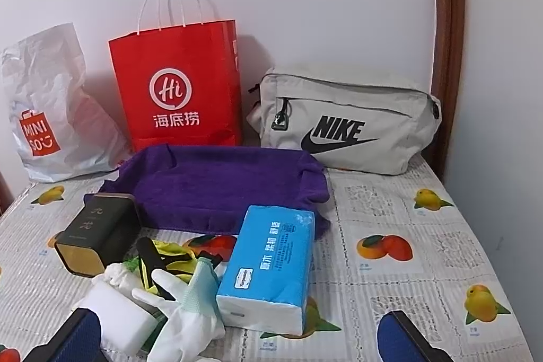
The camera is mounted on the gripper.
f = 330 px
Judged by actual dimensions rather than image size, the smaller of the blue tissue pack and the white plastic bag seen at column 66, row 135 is the blue tissue pack.
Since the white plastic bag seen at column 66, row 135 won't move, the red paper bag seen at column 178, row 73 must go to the left in the image to meet it.
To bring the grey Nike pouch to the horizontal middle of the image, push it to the left.
